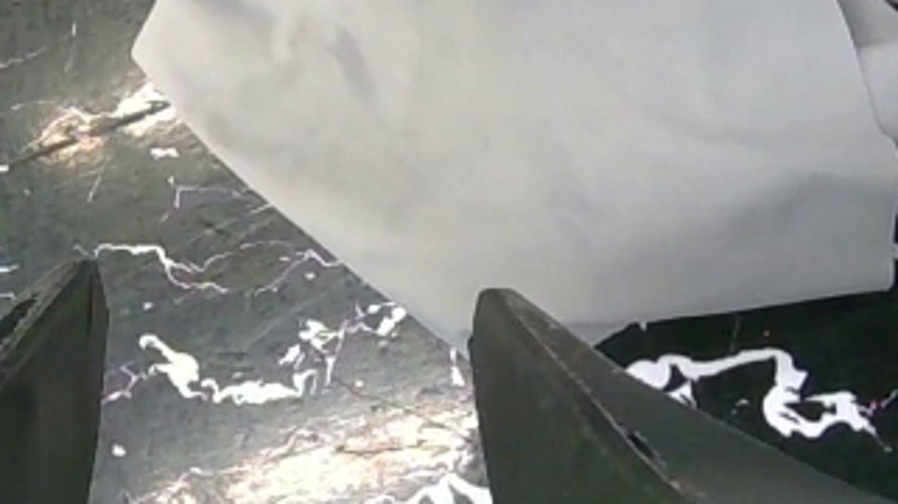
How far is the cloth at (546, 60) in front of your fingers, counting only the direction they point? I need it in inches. Approximately 4.8 in.
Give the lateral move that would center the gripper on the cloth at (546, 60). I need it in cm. 6.9 cm right to line up with the cloth at (546, 60).
